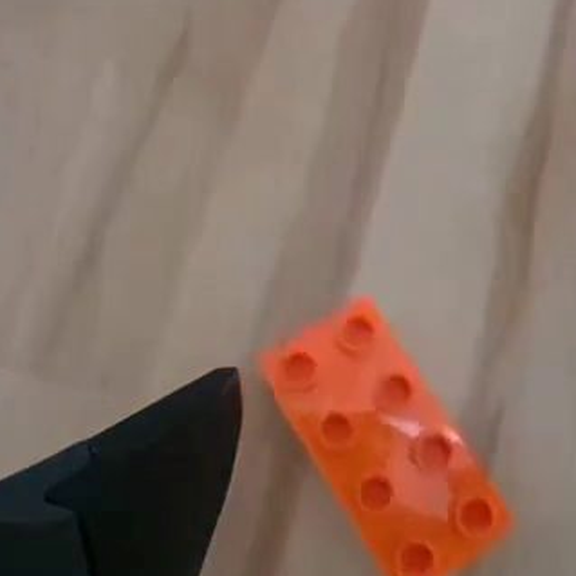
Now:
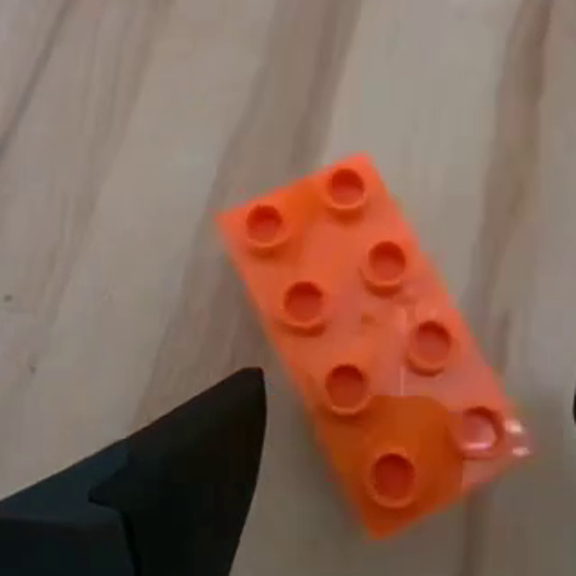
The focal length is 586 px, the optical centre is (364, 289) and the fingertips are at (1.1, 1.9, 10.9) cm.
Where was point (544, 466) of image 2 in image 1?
[526, 539]
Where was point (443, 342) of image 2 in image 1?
[443, 451]
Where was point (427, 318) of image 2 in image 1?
[429, 435]
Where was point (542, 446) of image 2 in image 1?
[524, 523]
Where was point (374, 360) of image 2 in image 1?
[389, 469]
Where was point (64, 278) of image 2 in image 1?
[144, 367]
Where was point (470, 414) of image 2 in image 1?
[468, 505]
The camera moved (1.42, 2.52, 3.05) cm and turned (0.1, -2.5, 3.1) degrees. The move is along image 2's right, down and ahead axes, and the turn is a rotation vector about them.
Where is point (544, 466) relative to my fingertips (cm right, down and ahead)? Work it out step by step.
Match in image 1: (526, 539)
Lens distortion: small
Corrected for the turn = (526, 539) rotated by (-0.1, 2.5, -3.1) degrees = (568, 534)
Disparity in y = 534 - 466 = 68 px
Pixels from centre = 534 - 289 = 245 px
Depth = (focal length × move down - pixels from centre × move ahead) / disparity = (586 × 2.52 - 245 × 3.05) / 68 = (1476.72 - 747.25) / 68 = 729.47 / 68 = 10.7 cm
Right of the camera = (x - centre x) × depth / focal length = (544 - 364) × 10.7 / 586 = 3.3 cm
Down from the camera = (y - centre y) × depth / focal length = (466 - 289) × 10.7 / 586 = 3.2 cm
Offset = (right, down, depth) - fingertips = (3.3, 3.2, 10.7) - (1.1, 1.9, 10.9) = (2.2, 1.3, -0.2) cm
Between the fingers? maybe
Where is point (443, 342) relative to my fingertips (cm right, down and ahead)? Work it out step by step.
Match in image 1: (443, 451)
Lens distortion: small
Corrected for the turn = (443, 451) rotated by (-0.1, 2.5, -3.1) degrees = (478, 448)
Disparity in y = 448 - 342 = 106 px
Pixels from centre = 448 - 289 = 159 px
Depth = (focal length × move down - pixels from centre × move ahead) / disparity = (586 × 2.52 - 159 × 3.05) / 106 = (1476.72 - 484.95) / 106 = 991.77 / 106 = 9.4 cm
Right of the camera = (x - centre x) × depth / focal length = (443 - 364) × 9.4 / 586 = 1.3 cm
Down from the camera = (y - centre y) × depth / focal length = (342 - 289) × 9.4 / 586 = 0.9 cm
Offset = (right, down, depth) - fingertips = (1.3, 0.9, 9.4) - (1.1, 1.9, 10.9) = (0.2, -1.0, -1.5) cm
Between the fingers? maybe
